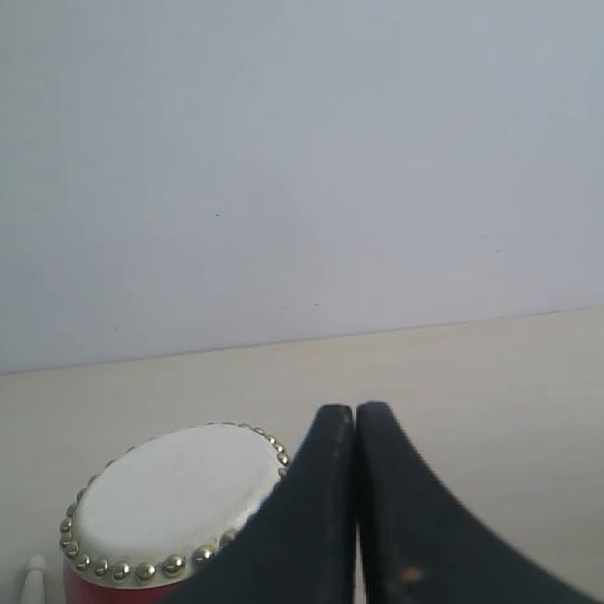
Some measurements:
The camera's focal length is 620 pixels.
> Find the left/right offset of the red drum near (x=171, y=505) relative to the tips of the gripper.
8.4 cm left.
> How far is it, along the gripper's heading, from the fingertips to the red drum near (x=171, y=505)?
About 14.8 cm.
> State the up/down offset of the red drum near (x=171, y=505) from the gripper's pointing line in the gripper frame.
13.6 cm down.
